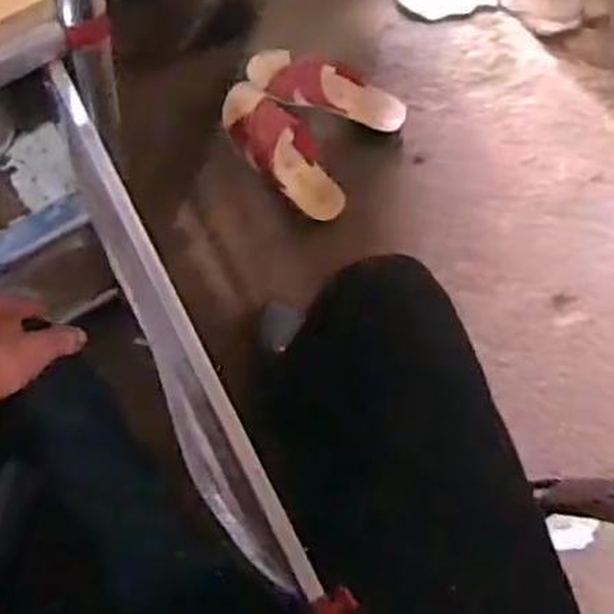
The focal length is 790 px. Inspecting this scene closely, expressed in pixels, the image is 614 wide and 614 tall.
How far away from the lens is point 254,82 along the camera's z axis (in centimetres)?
112.7

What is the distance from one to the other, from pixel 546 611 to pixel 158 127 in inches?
30.54

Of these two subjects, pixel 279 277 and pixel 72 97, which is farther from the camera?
pixel 279 277

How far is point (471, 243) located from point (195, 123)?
0.44m

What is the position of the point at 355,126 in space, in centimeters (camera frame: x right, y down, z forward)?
(7.1, -26.6, 115.6)

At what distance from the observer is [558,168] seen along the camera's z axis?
123.5 centimetres

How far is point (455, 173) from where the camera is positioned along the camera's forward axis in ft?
3.94

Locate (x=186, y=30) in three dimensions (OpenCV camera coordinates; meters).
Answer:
(-0.162, -0.373, 1.028)

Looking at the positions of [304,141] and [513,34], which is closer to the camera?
[304,141]

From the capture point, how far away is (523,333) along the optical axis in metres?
1.18

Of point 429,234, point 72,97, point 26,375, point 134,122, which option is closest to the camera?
point 72,97

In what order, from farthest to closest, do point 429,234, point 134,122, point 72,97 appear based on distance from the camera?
point 429,234, point 134,122, point 72,97

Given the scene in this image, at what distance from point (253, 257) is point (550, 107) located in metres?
0.52

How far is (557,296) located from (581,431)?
0.19 metres

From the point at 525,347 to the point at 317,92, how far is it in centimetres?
47.4

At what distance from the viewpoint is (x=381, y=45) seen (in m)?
1.22

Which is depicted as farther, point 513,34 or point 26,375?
point 513,34

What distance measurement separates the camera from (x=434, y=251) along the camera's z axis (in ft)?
3.90

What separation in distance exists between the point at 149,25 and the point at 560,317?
70.9 cm

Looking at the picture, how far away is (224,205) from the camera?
3.659ft

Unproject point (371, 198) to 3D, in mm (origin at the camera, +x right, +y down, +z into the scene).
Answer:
(93, -160, 1159)

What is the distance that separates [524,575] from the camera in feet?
1.87

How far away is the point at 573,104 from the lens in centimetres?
125.4
